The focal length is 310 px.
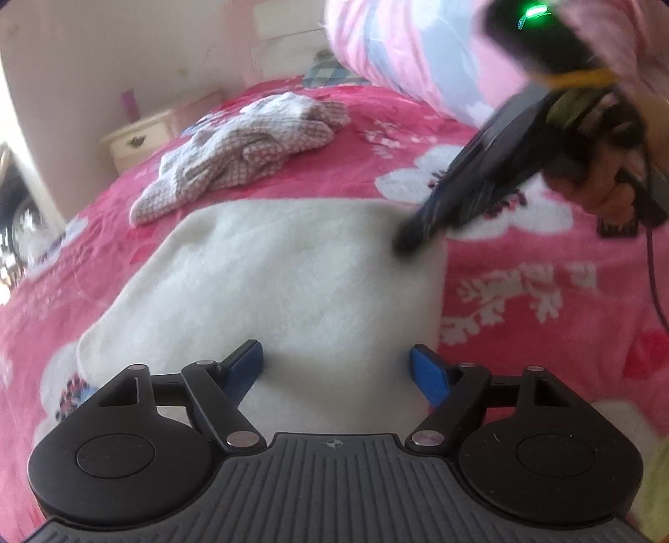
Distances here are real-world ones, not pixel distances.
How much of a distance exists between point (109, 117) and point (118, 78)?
0.23 metres

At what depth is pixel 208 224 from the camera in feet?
0.93

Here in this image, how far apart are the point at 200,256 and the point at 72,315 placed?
0.26 metres

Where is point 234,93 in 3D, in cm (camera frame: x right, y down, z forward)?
(-48.1, -86.8, 124.2)

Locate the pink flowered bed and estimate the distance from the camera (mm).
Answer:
(543, 300), 230 mm

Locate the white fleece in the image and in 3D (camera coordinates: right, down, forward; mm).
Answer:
(300, 271), at (-23, -3, 201)

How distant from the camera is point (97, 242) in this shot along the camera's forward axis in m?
0.44

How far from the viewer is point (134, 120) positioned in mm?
1100

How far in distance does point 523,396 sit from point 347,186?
1.227 feet

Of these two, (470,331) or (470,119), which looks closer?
(470,331)

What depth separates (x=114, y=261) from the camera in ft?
1.28

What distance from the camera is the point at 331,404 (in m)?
0.14

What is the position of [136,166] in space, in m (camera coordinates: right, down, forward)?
(-0.548, -0.303, 0.692)

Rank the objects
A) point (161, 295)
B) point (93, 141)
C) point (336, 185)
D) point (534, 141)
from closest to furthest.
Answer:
1. point (534, 141)
2. point (161, 295)
3. point (336, 185)
4. point (93, 141)

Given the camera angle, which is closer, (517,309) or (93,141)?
(517,309)

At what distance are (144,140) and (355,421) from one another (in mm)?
1451

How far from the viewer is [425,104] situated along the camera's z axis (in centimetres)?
63.0

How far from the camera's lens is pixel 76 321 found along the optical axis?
1.000ft

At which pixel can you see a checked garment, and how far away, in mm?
[238,146], 451 mm

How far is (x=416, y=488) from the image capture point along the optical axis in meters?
0.05
